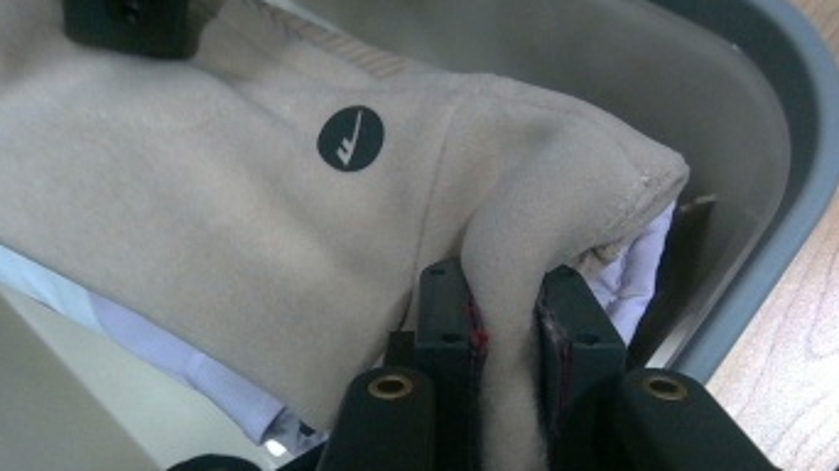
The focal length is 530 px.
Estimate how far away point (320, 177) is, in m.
0.120
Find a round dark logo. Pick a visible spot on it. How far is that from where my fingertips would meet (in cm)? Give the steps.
Where the fingertips would meet: at (492, 322), depth: about 11.4 cm
Round dark logo: at (349, 138), depth: about 12.3 cm
Ahead = object depth - fingertip depth = 12.3 - 11.4 = 0.9 cm
Right of the fingertips: about -3.2 cm
Down from the fingertips: about -4.2 cm
Total distance = sqrt(ahead^2 + right^2 + down^2) = sqrt(0.9^2 + (-3.2)^2 + (-4.2)^2) = 5.4 cm
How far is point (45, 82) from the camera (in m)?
0.108
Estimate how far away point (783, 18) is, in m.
0.094
